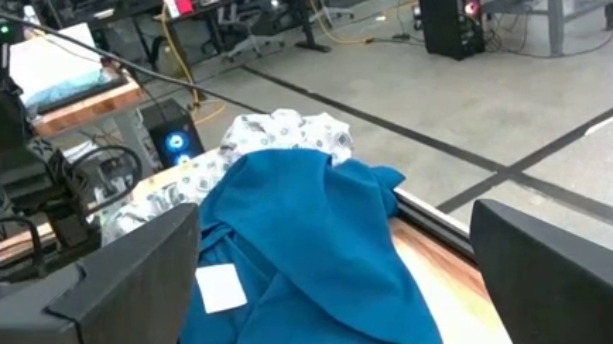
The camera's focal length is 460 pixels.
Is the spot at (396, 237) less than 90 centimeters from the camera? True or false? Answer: true
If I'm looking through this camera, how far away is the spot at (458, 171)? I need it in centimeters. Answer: 221 centimeters
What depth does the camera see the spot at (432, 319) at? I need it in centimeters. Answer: 41 centimeters
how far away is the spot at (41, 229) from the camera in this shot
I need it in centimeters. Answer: 69 centimeters
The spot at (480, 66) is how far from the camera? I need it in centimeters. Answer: 325 centimeters
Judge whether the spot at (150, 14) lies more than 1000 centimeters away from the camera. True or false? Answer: false
